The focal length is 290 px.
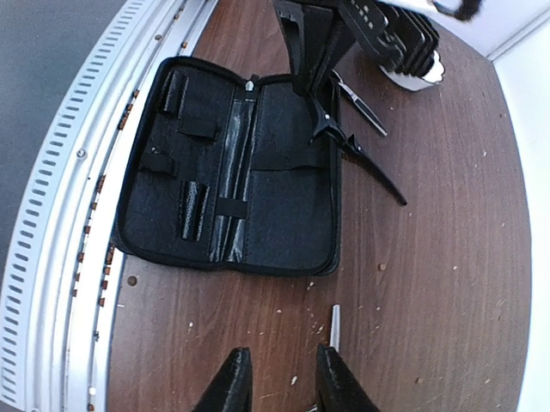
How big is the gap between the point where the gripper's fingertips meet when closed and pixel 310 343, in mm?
206

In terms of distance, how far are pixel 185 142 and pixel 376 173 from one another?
230 millimetres

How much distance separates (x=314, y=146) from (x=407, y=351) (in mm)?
271

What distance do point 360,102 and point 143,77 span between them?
0.915 feet

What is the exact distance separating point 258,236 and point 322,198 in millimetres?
69

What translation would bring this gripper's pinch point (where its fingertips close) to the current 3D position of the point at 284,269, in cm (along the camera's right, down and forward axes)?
(0.3, 0.4, 16.3)

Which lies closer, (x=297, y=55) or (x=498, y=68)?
(x=297, y=55)

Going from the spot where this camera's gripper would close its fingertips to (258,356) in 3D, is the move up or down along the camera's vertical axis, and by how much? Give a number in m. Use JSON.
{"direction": "down", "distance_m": 0.094}

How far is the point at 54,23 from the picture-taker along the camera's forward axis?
0.267 m

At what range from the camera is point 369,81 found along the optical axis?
15.61 inches

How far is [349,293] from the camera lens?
11.90 inches

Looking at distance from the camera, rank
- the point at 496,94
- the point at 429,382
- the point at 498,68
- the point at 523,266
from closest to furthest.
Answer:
the point at 429,382, the point at 523,266, the point at 496,94, the point at 498,68

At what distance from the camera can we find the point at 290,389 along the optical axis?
0.840ft

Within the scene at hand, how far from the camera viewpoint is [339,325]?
0.935 feet

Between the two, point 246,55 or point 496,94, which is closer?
point 246,55

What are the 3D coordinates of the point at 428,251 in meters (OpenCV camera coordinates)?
(0.198, 0.064, 0.351)

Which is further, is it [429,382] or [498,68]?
[498,68]

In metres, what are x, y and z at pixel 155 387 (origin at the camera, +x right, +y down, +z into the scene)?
(-0.116, 0.172, 0.219)

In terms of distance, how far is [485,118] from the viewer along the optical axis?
1.634 ft

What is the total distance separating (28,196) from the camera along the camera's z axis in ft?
0.721

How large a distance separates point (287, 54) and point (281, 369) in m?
0.385

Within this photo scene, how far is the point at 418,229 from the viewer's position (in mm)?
354

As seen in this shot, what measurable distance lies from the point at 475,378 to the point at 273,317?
0.360m

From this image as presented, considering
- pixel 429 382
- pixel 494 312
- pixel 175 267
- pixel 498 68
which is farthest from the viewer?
pixel 498 68

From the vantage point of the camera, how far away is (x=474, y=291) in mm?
365

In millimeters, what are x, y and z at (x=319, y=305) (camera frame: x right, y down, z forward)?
(41, 105, 289)

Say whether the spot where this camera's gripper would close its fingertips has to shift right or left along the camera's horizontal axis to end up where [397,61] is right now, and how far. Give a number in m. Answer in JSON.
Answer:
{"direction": "right", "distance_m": 0.047}
